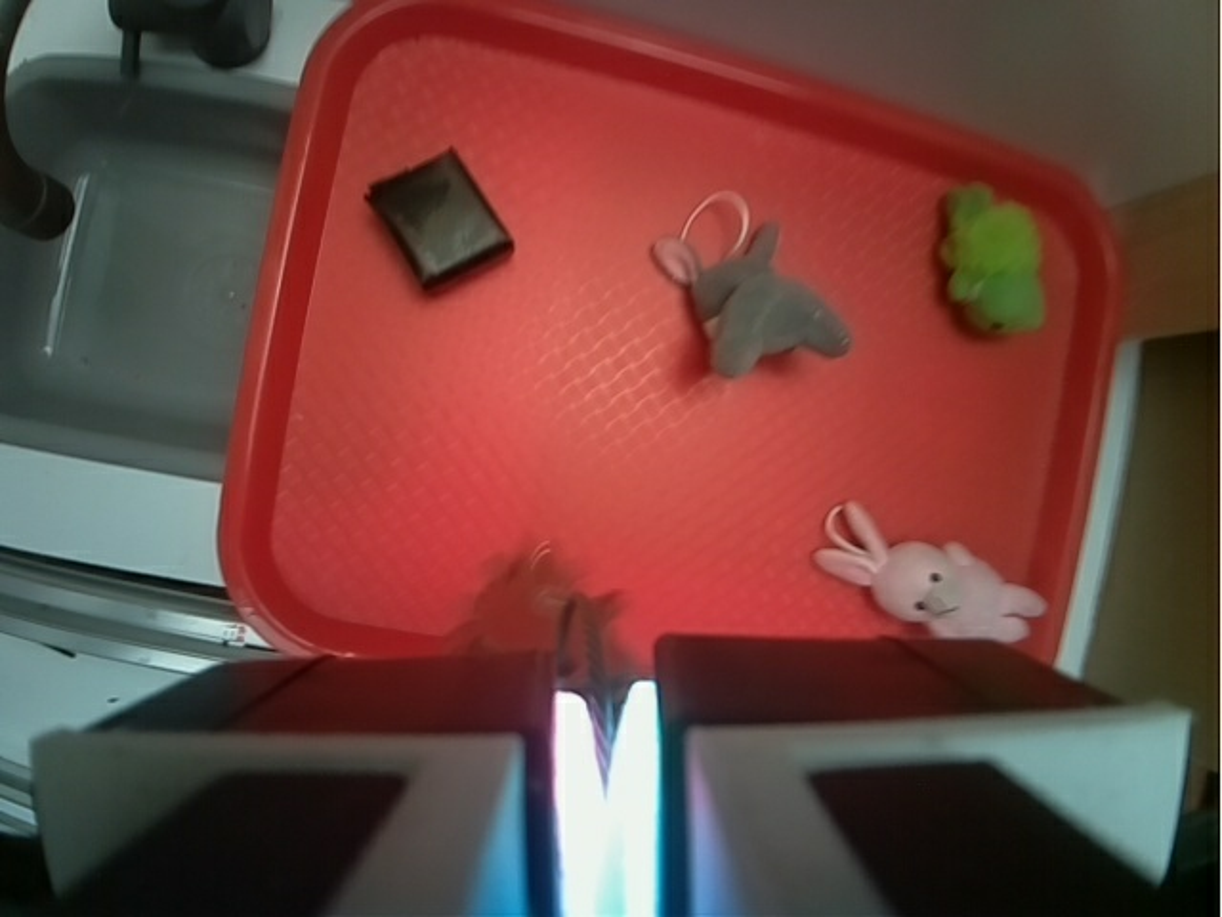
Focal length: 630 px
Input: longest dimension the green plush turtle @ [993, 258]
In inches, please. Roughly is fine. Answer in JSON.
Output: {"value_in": 3}
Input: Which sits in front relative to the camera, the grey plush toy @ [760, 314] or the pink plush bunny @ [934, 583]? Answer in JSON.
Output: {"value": "grey plush toy"}
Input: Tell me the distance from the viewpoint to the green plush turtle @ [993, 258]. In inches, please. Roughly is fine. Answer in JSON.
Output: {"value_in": 11}
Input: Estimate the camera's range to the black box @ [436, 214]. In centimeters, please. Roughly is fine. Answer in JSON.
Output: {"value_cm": 25}
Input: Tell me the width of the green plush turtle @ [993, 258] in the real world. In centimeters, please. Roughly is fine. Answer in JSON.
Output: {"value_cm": 5}
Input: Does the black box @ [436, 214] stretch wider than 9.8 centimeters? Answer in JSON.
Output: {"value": false}
